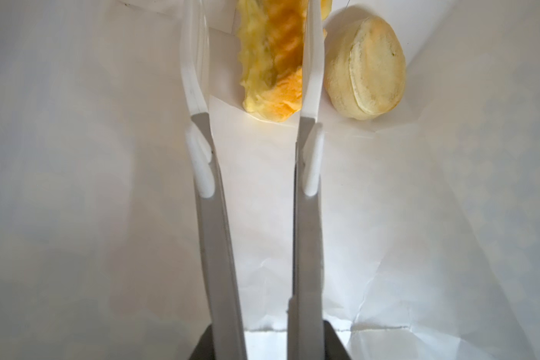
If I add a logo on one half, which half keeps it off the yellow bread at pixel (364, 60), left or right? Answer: left
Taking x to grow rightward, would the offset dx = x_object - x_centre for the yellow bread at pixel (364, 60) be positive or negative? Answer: positive
